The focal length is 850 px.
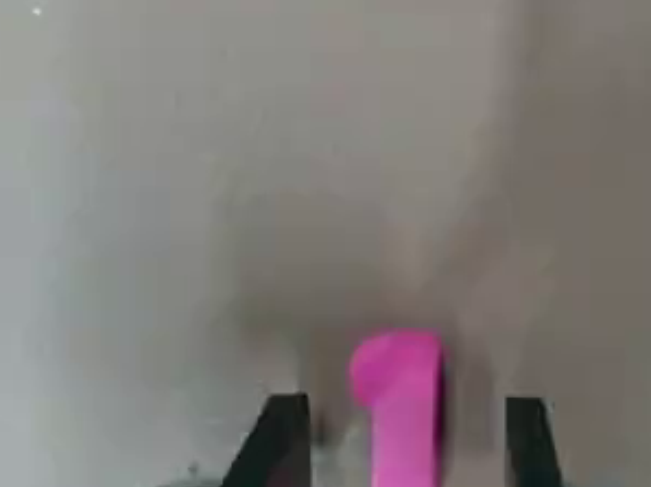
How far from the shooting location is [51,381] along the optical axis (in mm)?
181

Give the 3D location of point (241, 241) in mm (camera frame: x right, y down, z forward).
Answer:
(-15, -1, 167)

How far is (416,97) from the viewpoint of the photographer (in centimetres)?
15.5

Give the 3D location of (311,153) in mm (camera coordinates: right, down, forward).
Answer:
(-2, -17, 161)

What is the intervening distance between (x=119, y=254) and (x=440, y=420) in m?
0.07

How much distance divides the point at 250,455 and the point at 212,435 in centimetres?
4.8

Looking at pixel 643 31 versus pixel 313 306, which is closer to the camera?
pixel 643 31

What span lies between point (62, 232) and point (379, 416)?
71mm

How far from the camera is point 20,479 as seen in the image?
187mm

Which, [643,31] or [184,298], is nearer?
[643,31]

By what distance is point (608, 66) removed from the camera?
14.7cm

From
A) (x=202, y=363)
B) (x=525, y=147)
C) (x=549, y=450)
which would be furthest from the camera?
(x=202, y=363)

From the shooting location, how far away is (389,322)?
0.17 meters

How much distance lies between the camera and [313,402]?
0.17 meters

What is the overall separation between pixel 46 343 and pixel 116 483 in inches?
1.25

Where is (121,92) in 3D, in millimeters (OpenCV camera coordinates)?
(-38, -29, 165)

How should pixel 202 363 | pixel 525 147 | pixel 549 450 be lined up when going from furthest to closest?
pixel 202 363
pixel 525 147
pixel 549 450

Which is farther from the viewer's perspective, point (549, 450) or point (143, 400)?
point (143, 400)

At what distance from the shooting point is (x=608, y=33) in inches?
5.74

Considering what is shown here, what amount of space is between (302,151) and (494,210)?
0.04 meters

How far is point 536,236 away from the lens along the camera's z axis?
157 mm

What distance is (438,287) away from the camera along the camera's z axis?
0.533ft
